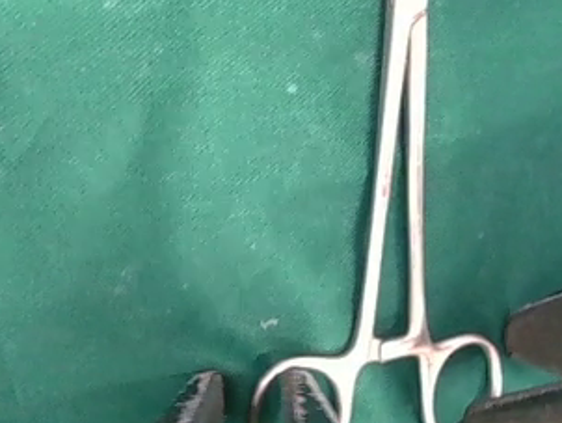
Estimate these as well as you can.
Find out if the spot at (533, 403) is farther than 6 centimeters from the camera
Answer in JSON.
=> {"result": true}
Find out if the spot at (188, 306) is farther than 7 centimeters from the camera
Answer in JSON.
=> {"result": true}
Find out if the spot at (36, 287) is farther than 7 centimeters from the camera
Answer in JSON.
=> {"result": true}
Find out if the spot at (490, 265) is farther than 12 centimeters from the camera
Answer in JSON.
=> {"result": true}
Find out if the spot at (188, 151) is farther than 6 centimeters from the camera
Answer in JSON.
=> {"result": true}
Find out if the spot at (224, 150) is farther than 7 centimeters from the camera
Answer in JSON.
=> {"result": true}
